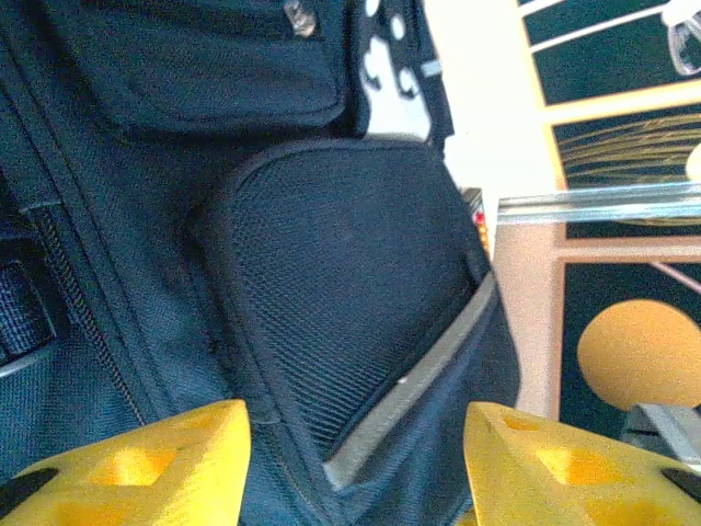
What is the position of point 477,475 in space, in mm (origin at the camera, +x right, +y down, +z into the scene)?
(26, 43, 87)

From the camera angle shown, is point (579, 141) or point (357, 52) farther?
point (579, 141)

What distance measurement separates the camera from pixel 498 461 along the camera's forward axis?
0.08 meters

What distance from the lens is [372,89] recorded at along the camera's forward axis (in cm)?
24.1

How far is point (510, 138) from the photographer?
0.64m

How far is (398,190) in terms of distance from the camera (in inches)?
9.30

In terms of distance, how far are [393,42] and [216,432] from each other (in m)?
0.26

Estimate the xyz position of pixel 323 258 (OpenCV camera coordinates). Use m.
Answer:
(-0.010, -0.003, 0.179)

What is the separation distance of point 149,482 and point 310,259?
10.9cm

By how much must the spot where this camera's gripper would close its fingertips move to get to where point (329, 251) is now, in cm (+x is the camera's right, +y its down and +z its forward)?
(-0.9, -4.0, 8.8)

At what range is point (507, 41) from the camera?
0.46 metres

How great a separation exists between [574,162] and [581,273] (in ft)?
0.64

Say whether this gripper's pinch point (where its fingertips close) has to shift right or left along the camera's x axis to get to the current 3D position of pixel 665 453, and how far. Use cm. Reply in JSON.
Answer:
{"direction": "right", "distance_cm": 13.3}

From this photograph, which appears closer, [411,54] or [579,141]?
[411,54]

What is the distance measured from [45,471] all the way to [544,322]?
78.7 cm

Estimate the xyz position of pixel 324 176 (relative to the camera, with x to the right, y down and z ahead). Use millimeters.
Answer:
(-10, -38, 184)

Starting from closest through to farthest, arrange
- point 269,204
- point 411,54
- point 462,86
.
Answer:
point 269,204, point 411,54, point 462,86

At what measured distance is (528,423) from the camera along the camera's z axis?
0.08 meters

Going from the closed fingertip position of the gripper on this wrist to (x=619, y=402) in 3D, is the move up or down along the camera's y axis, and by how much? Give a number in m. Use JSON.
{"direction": "down", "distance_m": 0.179}

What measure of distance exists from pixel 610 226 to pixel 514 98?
341 mm

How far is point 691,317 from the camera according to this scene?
0.65 metres

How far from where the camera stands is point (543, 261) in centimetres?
77.8

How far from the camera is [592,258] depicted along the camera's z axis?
74.2cm

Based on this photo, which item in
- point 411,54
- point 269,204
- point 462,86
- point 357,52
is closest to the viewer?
point 269,204

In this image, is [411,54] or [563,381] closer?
[411,54]

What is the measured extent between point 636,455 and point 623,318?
0.74 meters

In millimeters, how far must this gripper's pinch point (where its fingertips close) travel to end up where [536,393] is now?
723
